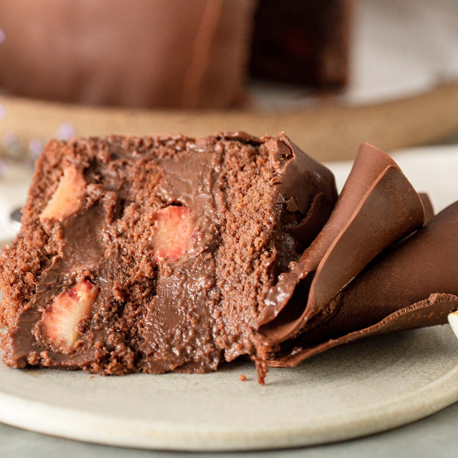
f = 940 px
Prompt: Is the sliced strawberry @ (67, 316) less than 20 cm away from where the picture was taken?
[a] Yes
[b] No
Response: [b]

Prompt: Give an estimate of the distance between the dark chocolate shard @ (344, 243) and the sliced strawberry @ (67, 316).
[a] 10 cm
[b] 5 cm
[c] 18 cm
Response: [a]

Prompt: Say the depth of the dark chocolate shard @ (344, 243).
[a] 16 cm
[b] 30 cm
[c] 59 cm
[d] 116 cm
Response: [b]

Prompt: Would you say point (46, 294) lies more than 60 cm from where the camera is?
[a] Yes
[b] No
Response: [b]

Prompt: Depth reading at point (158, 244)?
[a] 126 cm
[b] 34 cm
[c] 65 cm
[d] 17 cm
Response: [b]

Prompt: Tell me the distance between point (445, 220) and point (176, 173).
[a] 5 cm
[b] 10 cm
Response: [b]

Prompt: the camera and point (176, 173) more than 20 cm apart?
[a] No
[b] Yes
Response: [b]

